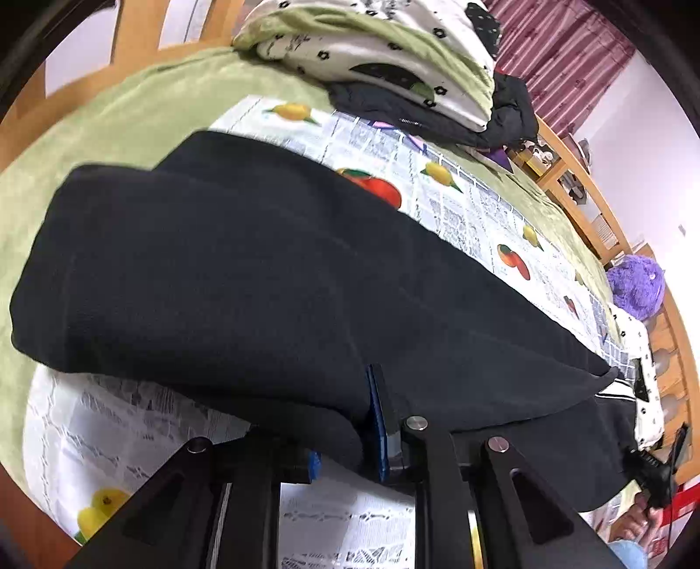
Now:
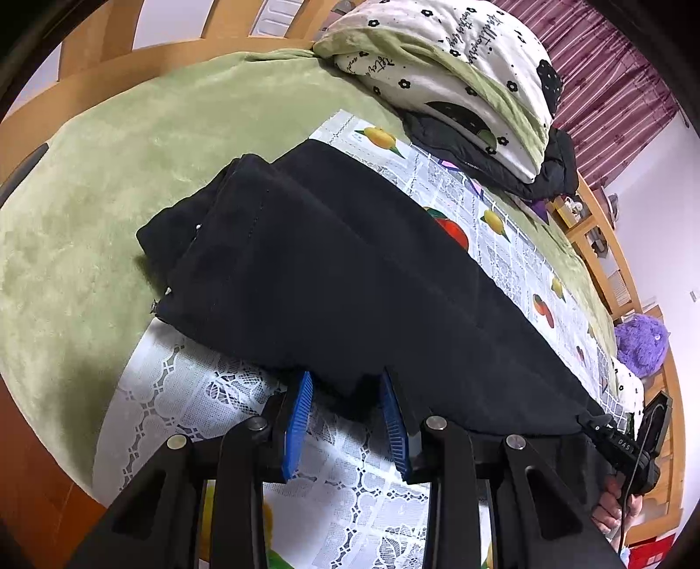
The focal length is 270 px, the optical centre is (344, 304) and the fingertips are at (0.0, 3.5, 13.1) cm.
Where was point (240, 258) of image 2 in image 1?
[68, 268]
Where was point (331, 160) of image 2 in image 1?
[218, 144]
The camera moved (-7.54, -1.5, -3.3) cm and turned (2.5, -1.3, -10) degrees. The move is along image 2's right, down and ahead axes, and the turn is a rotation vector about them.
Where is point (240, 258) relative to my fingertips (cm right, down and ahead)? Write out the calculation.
In image 1: (68, 268)
Lens distortion: too large to triangulate
Estimated depth ~ 12.0 cm
Right of the camera ~ -5.0 cm
Down from the camera ~ -2.2 cm
From the fingertips = (right, down, depth) - fingertips = (-5.0, -2.2, 12.0) - (0.0, 3.5, 13.1) = (-5.0, -5.7, -1.1) cm
Between the fingers? no
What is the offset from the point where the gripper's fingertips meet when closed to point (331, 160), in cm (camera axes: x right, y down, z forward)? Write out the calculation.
In image 1: (218, 144)
Lens distortion: too large to triangulate
Estimated depth ~ 23.6 cm
Right of the camera ~ -1.2 cm
Down from the camera ~ -14.0 cm
From the fingertips = (right, down, depth) - fingertips = (-1.2, -14.0, 23.6) - (0.0, 3.5, 13.1) = (-1.2, -17.5, 10.5) cm
Between the fingers? no
